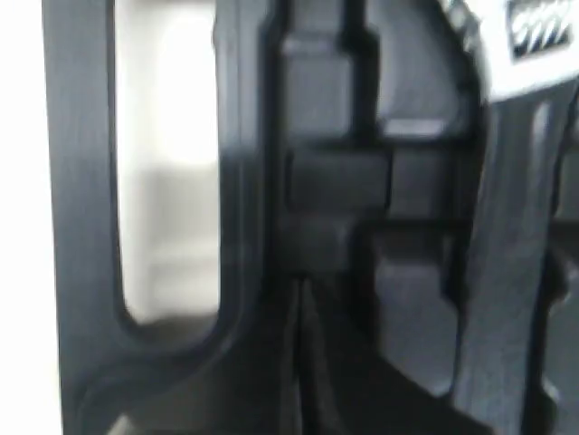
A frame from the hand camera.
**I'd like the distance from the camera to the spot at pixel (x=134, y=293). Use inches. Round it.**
5 in

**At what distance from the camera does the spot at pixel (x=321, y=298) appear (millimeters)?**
102 mm

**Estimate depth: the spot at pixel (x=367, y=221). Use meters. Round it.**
0.12 m

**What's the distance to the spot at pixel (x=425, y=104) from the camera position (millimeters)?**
109 mm

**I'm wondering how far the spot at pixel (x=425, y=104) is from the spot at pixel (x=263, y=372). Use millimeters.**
74 mm

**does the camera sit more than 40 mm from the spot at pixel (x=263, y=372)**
yep

